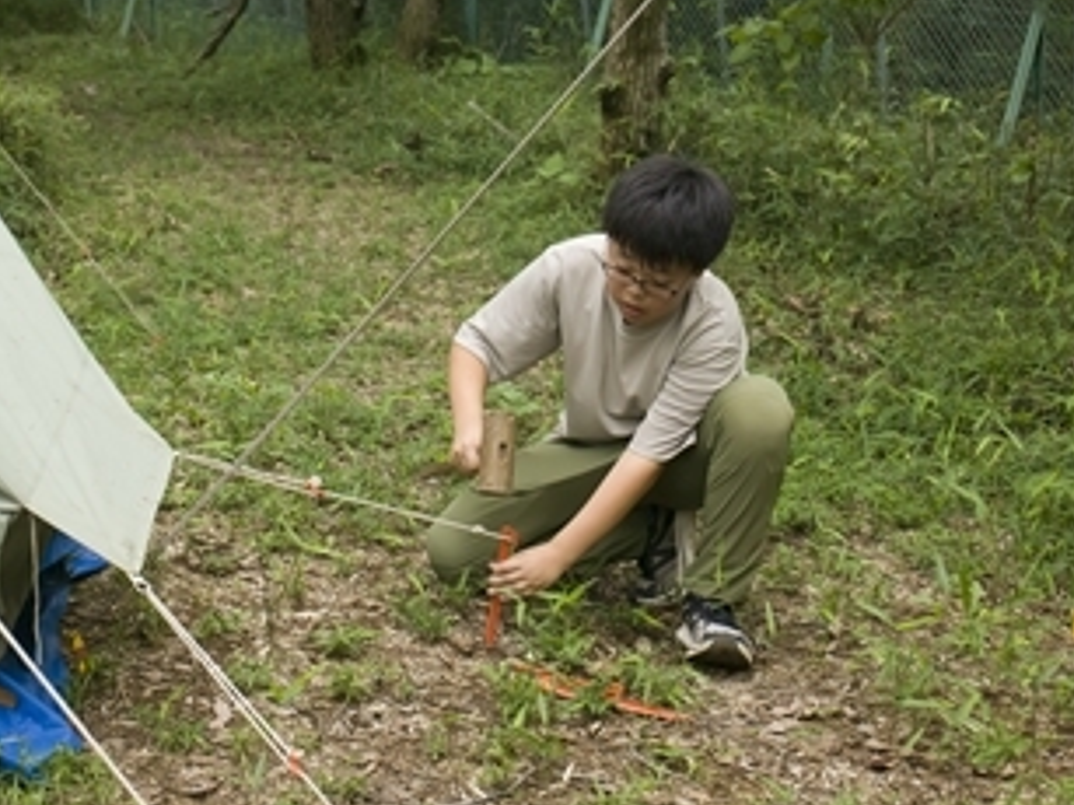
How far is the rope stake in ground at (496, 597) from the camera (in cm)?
347.7
